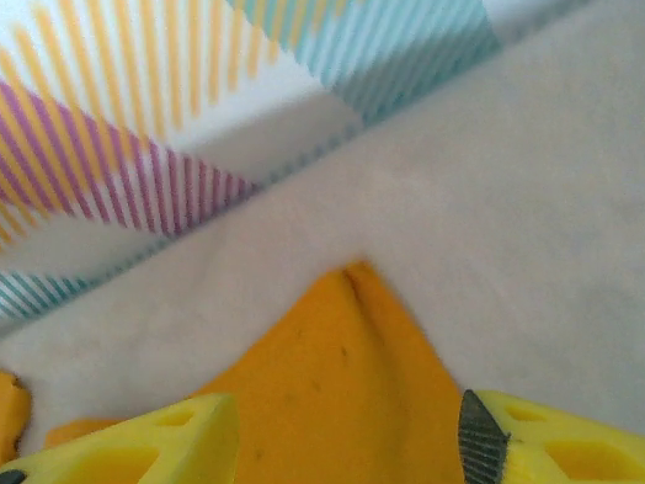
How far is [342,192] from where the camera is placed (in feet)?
0.95

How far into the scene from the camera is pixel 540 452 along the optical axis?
0.07 metres

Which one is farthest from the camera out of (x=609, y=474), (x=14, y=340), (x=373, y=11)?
(x=14, y=340)

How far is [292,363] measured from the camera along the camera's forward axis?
0.899ft

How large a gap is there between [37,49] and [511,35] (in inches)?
8.96

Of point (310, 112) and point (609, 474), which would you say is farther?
point (310, 112)

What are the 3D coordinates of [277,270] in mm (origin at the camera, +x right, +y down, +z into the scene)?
(-28, 18, 306)

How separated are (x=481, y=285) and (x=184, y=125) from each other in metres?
0.17

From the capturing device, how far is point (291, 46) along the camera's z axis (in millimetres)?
222

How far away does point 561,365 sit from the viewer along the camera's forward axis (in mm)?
222

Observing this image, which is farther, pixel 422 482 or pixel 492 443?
pixel 422 482

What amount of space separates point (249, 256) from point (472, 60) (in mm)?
180

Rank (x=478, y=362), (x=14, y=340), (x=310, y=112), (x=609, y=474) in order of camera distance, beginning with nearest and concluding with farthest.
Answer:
(x=609, y=474)
(x=478, y=362)
(x=310, y=112)
(x=14, y=340)

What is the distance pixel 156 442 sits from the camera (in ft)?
0.24

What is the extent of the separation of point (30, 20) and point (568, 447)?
0.672 ft

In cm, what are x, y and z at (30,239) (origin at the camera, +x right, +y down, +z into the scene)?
(-18.7, -0.2, 31.4)

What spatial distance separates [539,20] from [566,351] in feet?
0.56

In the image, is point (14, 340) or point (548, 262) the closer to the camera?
point (548, 262)

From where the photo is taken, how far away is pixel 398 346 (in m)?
0.26

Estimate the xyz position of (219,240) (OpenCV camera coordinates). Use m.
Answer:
(-0.070, -0.001, 0.332)

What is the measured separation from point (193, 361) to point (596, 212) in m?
0.26

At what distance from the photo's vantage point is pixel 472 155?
255mm

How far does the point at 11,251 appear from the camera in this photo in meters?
0.32
